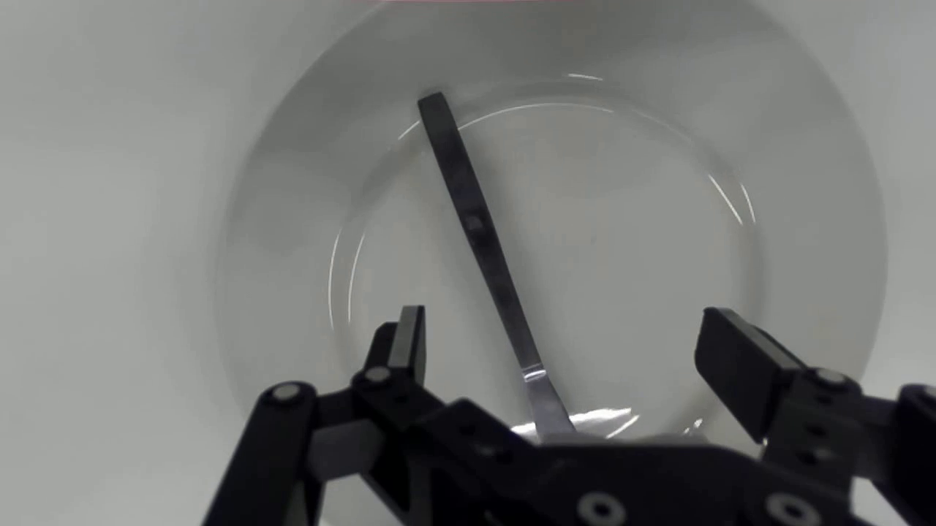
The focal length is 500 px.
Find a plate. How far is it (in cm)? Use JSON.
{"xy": [667, 152], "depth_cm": 19.7}
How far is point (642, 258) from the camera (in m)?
0.21
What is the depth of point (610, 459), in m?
0.08
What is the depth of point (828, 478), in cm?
7.9
